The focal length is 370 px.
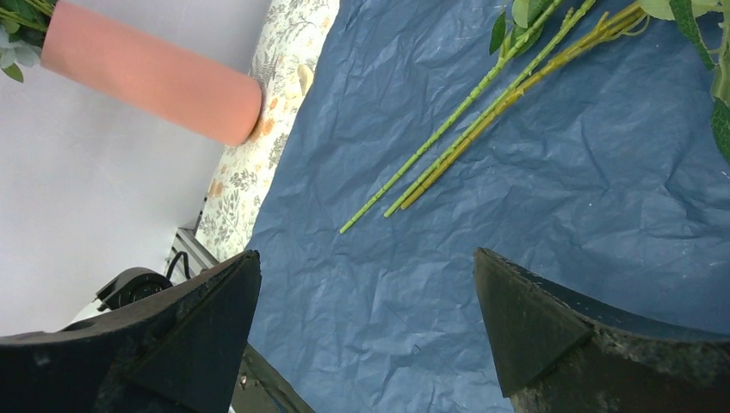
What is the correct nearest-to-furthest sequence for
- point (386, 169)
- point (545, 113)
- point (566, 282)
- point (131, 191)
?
point (566, 282) < point (545, 113) < point (386, 169) < point (131, 191)

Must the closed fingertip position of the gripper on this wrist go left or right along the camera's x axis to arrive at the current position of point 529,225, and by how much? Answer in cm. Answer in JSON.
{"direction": "right", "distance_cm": 11.0}

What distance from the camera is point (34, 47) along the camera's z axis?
44.9cm

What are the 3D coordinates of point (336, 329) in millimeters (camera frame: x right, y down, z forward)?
(-32, 117, 369)

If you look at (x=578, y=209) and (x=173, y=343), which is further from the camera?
(x=578, y=209)

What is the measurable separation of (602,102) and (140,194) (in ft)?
2.547

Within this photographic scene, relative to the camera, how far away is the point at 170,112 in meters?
0.547

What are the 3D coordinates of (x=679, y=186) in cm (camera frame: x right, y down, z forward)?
(16.8, -1.3, 19.9)

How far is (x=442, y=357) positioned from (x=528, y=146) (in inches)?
6.59

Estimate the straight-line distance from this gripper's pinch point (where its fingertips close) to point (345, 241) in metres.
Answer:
0.242

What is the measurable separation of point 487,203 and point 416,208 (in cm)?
7.0

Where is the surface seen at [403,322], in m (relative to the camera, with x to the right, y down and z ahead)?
(0.029, 0.094, 0.313)

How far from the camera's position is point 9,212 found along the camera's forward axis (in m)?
0.611

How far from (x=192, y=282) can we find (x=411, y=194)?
0.246 m

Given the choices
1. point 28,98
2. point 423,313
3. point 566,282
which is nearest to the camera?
point 566,282

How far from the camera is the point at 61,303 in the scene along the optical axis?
691 millimetres

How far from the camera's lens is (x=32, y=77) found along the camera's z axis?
0.587 meters

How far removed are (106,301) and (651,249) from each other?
1.781ft

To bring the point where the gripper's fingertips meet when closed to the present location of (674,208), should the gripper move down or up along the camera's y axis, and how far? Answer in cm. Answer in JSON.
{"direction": "up", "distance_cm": 1.9}

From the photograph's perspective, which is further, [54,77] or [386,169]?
[54,77]

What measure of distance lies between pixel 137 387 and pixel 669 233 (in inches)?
9.55

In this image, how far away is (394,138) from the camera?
36.9cm

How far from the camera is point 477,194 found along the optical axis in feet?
0.945

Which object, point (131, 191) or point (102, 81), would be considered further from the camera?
point (131, 191)

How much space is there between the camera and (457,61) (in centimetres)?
32.7

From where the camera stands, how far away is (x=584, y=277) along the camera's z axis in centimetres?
22.0

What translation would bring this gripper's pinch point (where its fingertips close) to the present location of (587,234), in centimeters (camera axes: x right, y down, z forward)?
(13.4, -0.4, 7.5)
